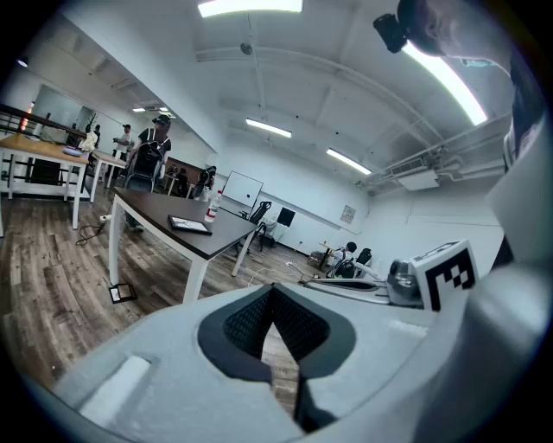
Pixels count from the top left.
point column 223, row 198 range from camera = 4.25 metres
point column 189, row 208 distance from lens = 0.90 metres
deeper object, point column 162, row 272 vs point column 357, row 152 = point column 357, row 152
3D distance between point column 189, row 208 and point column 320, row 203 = 3.99 metres
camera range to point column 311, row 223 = 4.23 metres
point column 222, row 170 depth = 4.24 metres
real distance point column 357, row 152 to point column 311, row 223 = 2.54 metres
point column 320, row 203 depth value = 4.20 metres
